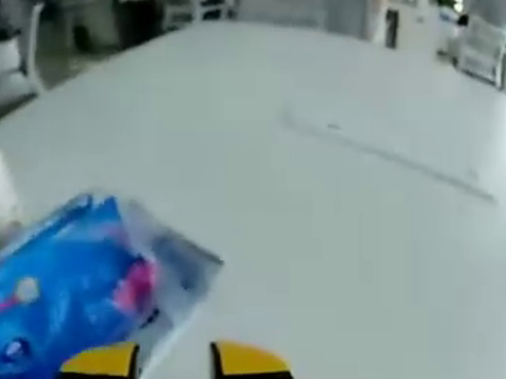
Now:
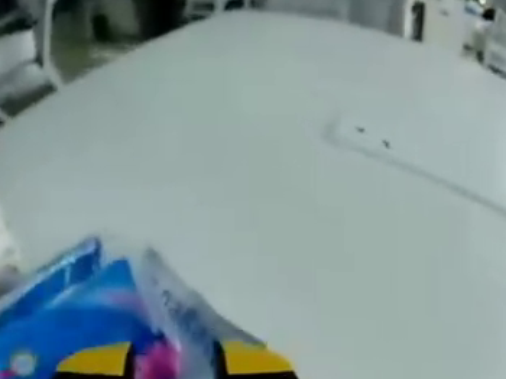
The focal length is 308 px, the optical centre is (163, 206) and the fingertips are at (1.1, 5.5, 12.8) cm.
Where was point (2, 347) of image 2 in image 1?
[7, 278]
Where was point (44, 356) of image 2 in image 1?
[44, 283]
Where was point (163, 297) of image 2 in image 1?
[143, 230]
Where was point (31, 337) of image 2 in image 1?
[33, 268]
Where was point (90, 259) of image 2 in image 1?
[83, 209]
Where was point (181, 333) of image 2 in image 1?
[157, 255]
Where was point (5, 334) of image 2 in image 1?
[9, 268]
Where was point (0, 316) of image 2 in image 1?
[5, 257]
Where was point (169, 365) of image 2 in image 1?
[146, 280]
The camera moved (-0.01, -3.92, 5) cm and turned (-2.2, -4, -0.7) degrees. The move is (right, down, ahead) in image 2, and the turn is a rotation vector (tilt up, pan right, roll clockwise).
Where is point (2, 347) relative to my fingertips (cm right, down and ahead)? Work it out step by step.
In image 1: (7, 278)
Lens distortion: too large to triangulate
Depth ≈ 13.7 cm
Right of the camera ≈ -8.7 cm
Down from the camera ≈ 7.7 cm
From the fingertips = (right, down, depth) - fingertips = (-8.7, 7.7, 13.7) - (1.1, 5.5, 12.8) = (-9.8, 2.2, 0.9) cm
Between the fingers? no
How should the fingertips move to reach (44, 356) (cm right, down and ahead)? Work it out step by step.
In image 1: (44, 283)
Lens distortion: too large to triangulate
Depth ≈ 14.3 cm
Right of the camera ≈ -6.5 cm
Down from the camera ≈ 8.1 cm
From the fingertips = (right, down, depth) - fingertips = (-6.5, 8.1, 14.3) - (1.1, 5.5, 12.8) = (-7.6, 2.6, 1.5) cm
Between the fingers? no
